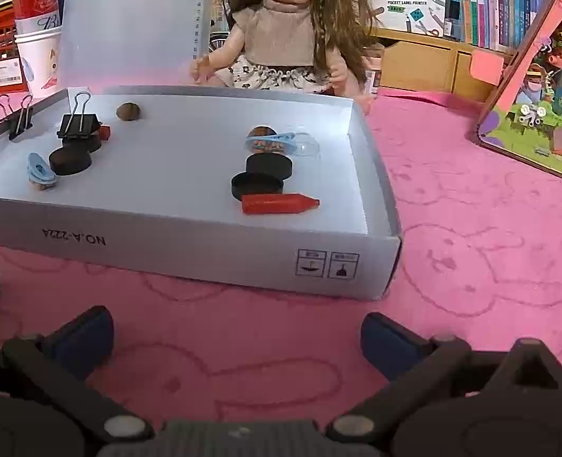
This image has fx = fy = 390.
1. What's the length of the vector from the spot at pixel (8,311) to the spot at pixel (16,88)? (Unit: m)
Looks like 0.541 m.
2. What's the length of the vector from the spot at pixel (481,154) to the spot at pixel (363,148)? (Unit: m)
Looks like 0.166 m.
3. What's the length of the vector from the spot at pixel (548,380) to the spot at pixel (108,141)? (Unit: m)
Looks like 0.339 m.
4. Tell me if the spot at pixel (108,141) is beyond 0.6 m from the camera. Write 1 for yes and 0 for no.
0
